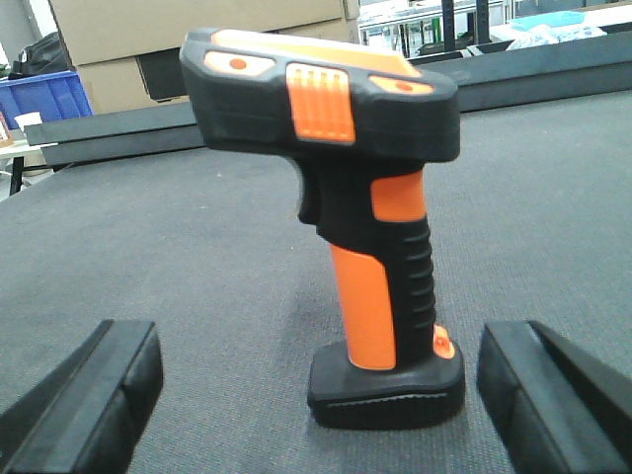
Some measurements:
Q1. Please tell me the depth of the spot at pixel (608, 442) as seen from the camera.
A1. 7.2 cm

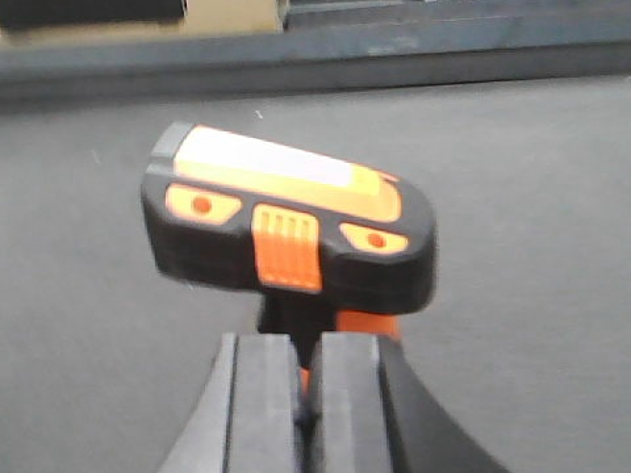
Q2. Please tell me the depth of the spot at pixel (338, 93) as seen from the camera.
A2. 80.8 cm

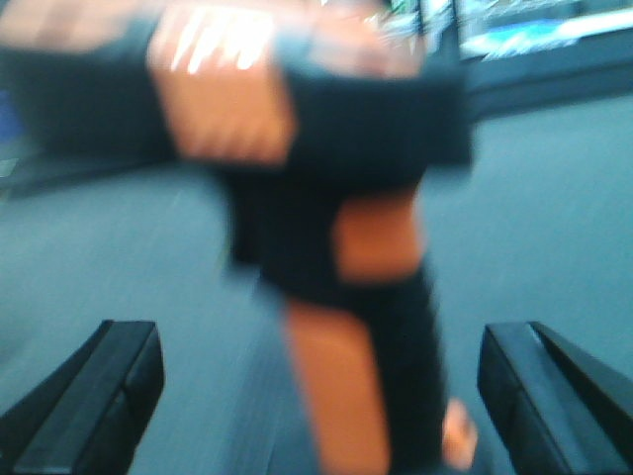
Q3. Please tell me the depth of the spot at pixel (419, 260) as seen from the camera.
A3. 12.7 cm

